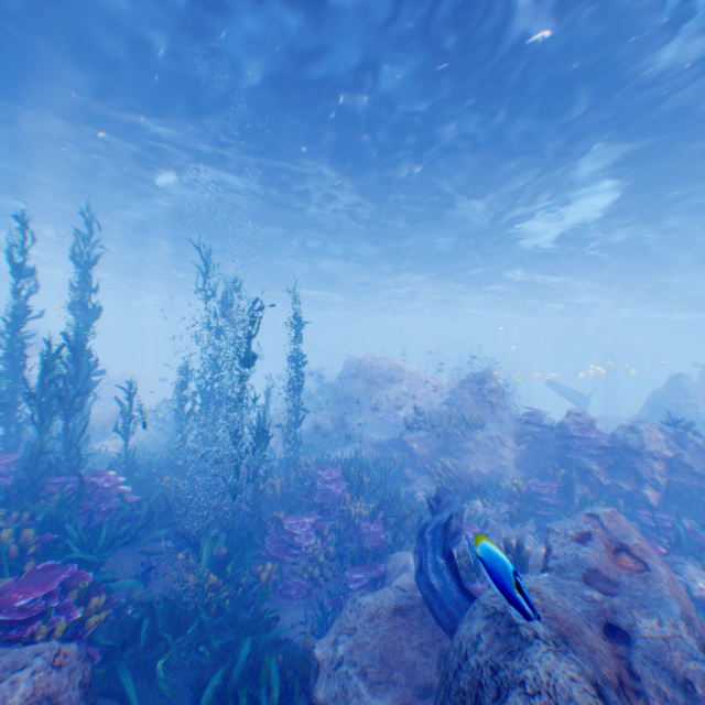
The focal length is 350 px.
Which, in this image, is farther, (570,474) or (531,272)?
(531,272)

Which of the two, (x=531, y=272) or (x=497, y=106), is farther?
(x=531, y=272)

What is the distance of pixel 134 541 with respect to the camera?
772 centimetres

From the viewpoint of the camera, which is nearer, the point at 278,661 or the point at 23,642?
the point at 23,642

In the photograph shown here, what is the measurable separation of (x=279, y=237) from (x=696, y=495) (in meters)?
22.2

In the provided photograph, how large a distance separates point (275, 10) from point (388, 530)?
42.4 ft

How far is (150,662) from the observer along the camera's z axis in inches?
200

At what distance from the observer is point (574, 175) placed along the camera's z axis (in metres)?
14.3

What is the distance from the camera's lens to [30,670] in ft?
12.0

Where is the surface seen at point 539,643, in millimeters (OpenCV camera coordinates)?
(1716, 2678, 3240)

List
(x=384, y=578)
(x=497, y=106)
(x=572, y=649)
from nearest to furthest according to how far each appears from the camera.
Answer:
(x=572, y=649)
(x=384, y=578)
(x=497, y=106)

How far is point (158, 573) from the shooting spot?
22.5 ft

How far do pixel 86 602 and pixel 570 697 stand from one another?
6.42 metres

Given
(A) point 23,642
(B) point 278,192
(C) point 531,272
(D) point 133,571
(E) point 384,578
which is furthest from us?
(C) point 531,272

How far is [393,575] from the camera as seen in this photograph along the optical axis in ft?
25.3

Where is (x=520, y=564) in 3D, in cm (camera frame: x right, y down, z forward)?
(329, 416, 691)

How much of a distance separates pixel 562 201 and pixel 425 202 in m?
6.25

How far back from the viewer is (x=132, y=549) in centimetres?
737

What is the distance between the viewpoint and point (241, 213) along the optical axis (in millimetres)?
19281

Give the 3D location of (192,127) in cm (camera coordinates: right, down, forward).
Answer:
(-568, -798, 1249)

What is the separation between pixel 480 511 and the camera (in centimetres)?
1052

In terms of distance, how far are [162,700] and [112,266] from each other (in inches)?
1362

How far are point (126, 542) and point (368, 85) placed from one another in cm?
1311
